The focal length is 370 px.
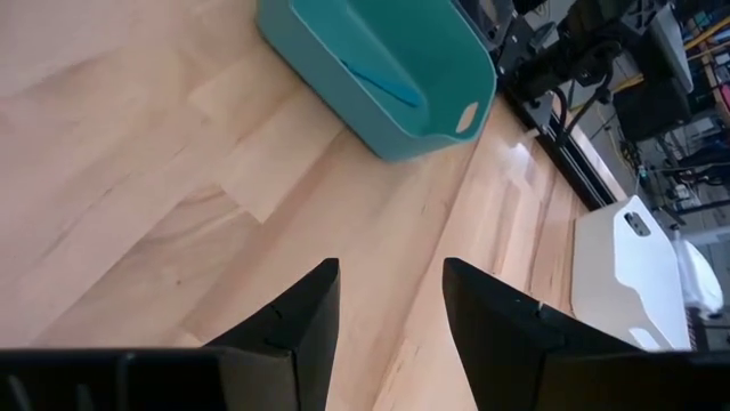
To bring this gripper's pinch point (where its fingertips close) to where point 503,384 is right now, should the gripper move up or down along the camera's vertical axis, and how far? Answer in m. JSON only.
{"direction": "down", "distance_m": 0.017}

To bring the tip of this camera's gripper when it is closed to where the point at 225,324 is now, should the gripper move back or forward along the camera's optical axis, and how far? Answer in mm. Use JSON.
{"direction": "forward", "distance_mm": 104}

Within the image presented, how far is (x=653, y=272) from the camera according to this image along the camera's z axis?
53.3 cm

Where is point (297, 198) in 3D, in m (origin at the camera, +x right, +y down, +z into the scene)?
(-0.047, -0.007, 0.269)

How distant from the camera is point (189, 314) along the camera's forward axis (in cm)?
20.3

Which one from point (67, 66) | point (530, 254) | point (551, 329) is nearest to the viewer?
point (551, 329)

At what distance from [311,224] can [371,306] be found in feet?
0.254

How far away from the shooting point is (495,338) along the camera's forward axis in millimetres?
76

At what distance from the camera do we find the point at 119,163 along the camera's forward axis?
20.4cm

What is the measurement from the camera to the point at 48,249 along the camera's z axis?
174mm

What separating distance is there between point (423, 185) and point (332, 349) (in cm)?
28.5

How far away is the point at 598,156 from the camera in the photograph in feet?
2.384

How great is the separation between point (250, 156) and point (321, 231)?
7.3 centimetres

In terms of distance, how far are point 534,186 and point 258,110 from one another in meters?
0.400

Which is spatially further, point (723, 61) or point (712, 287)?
point (723, 61)

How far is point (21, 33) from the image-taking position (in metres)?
0.194

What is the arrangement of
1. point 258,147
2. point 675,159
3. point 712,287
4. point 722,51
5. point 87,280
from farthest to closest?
point 675,159
point 722,51
point 712,287
point 258,147
point 87,280

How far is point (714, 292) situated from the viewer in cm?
197.8

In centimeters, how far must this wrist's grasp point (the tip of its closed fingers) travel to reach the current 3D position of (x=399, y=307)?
19.9

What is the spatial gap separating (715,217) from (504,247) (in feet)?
15.742

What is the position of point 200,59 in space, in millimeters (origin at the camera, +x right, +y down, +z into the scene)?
(-112, -102, 253)

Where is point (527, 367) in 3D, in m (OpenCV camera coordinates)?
(0.029, 0.028, 0.065)

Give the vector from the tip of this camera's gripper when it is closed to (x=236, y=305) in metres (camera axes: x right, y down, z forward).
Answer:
(-0.085, 0.040, 0.111)

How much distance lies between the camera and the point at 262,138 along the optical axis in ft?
0.872

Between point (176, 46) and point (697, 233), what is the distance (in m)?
5.054

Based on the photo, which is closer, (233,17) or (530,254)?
(233,17)

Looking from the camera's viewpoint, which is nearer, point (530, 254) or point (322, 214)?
point (322, 214)
